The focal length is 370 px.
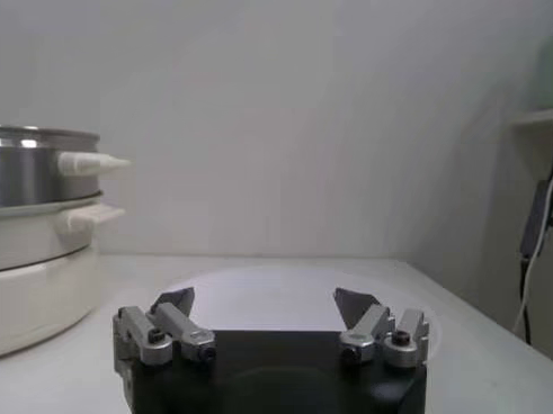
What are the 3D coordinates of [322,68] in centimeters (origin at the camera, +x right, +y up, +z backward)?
(8.6, 26.3, -70.6)

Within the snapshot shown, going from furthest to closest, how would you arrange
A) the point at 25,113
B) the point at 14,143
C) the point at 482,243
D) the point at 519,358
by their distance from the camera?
the point at 482,243 → the point at 25,113 → the point at 519,358 → the point at 14,143

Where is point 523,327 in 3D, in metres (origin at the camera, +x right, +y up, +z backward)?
(0.432, -0.213, -0.677)

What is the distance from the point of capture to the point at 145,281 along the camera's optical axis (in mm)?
571

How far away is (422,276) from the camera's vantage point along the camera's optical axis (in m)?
0.66

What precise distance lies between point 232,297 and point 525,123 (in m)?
0.65

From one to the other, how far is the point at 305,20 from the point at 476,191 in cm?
47.7

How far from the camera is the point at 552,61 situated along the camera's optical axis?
70.2 cm

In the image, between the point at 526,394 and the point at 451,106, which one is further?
the point at 451,106

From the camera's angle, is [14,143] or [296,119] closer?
[14,143]

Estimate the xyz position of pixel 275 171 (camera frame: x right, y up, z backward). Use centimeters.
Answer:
(-0.4, 7.0, -73.0)

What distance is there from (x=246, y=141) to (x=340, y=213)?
0.24 metres

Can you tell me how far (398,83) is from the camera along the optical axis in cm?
72.3

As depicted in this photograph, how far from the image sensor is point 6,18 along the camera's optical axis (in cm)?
64.9

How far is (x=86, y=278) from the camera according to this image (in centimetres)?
41.5

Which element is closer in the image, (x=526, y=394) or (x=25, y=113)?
(x=526, y=394)

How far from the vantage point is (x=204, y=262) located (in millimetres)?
693

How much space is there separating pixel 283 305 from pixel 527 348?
27.0 centimetres

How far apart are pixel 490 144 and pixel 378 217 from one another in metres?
0.26

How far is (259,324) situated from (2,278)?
0.876ft

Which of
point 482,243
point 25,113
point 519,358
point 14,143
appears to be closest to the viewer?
point 14,143

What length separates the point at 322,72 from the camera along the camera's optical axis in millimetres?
707

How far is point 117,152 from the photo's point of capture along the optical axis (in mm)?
697
